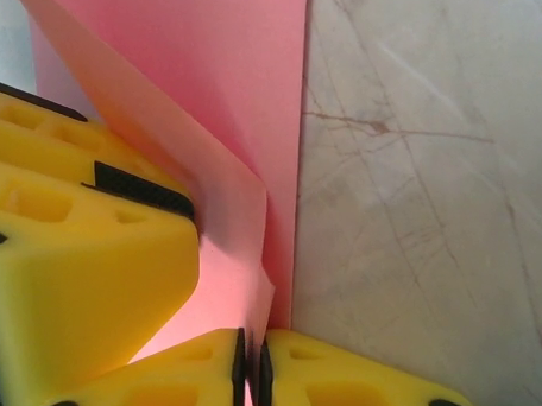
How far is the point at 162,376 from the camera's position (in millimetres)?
71

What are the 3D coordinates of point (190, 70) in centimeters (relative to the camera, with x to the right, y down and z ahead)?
(-1.5, -2.4, 8.4)

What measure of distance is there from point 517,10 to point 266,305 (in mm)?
60

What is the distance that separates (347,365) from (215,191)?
1.49 inches

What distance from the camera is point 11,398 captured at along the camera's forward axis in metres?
0.062

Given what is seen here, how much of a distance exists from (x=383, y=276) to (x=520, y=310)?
0.018m

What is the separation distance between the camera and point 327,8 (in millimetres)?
64

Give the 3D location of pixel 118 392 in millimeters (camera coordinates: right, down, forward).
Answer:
(-22, 27, 67)

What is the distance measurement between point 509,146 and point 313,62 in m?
0.029

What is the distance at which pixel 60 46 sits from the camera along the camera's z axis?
4.40 inches

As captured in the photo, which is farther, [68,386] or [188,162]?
[188,162]

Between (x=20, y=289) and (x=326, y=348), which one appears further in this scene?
(x=326, y=348)

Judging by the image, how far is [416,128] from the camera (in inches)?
2.40

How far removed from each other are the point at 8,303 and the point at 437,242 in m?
0.055

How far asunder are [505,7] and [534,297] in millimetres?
34

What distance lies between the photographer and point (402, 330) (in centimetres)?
7.3

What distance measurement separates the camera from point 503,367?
0.210 ft

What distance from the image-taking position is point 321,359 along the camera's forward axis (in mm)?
77

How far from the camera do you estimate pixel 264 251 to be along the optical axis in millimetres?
86

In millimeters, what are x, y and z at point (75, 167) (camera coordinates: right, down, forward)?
(-38, -7, 89)
